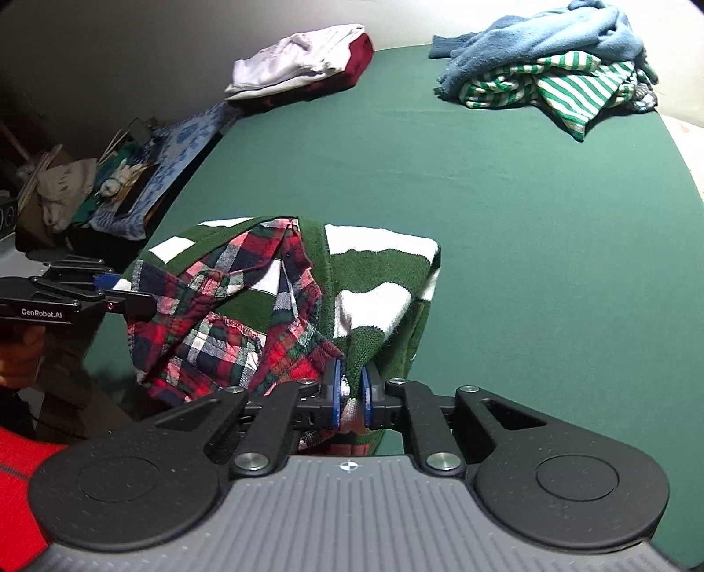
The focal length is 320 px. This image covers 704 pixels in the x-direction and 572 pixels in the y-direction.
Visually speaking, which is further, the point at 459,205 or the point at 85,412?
the point at 85,412

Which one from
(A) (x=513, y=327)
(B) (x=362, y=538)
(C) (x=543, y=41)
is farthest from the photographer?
(C) (x=543, y=41)

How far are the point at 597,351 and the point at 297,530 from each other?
23.7cm

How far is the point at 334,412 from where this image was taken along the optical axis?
86mm

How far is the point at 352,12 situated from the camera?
0.511 metres

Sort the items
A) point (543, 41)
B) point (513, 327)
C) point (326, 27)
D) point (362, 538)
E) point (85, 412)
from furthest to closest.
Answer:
1. point (85, 412)
2. point (326, 27)
3. point (543, 41)
4. point (513, 327)
5. point (362, 538)

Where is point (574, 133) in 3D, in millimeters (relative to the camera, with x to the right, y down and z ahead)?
(259, -175, 282)

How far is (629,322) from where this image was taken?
18.1cm

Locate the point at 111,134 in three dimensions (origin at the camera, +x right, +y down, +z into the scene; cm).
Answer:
(-104.9, -66.4, 104.5)

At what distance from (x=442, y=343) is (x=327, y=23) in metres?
0.702

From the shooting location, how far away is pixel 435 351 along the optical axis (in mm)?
231

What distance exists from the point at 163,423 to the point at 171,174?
70.6cm

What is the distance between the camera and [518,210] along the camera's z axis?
26.6 cm

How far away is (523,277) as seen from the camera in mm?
234

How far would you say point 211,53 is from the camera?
0.663m

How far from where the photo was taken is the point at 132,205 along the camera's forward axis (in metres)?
0.613

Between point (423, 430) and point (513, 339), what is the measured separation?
0.592 ft

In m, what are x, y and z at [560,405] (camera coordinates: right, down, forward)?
(0.143, 0.081, 0.178)

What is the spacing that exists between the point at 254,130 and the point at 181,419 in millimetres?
577

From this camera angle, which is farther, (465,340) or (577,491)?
(465,340)

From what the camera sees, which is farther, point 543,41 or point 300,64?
point 300,64

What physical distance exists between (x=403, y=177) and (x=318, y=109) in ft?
0.854

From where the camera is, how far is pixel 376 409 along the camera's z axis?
8.8cm
